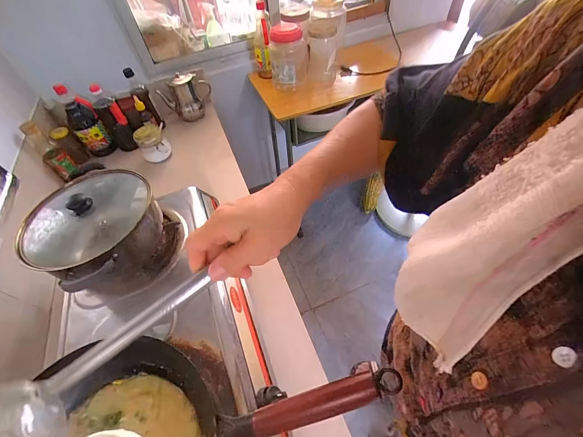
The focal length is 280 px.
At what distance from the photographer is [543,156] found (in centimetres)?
15.6

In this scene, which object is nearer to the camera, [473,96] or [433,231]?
[433,231]

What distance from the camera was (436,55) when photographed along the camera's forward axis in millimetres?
1412

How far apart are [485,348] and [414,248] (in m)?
0.088

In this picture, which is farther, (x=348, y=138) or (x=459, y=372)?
(x=348, y=138)

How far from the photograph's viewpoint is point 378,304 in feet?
4.233

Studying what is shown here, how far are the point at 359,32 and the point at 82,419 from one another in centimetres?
144.0

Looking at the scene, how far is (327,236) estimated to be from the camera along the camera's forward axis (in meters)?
1.437

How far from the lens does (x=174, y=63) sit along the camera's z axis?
1.061 meters

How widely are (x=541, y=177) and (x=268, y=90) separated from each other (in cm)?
103.1

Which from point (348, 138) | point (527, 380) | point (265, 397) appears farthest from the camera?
point (265, 397)

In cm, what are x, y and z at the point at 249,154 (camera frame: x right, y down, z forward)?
(-22.8, -34.7, 151.9)

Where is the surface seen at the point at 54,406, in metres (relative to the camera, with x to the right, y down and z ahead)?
(-0.204, 0.162, 0.242)

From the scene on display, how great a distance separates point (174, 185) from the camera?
1400mm

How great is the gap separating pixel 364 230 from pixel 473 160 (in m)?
1.268

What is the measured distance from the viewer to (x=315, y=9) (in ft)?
3.315

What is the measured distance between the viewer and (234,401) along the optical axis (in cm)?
46.7

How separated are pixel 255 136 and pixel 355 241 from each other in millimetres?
752

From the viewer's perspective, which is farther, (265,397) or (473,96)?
(265,397)

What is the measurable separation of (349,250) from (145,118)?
1.063 meters

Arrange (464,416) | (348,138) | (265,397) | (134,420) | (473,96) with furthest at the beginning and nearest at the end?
(265,397)
(134,420)
(348,138)
(473,96)
(464,416)

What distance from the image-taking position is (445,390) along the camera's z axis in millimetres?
234

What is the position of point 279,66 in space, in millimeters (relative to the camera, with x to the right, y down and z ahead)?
(-45, -552, 1019)
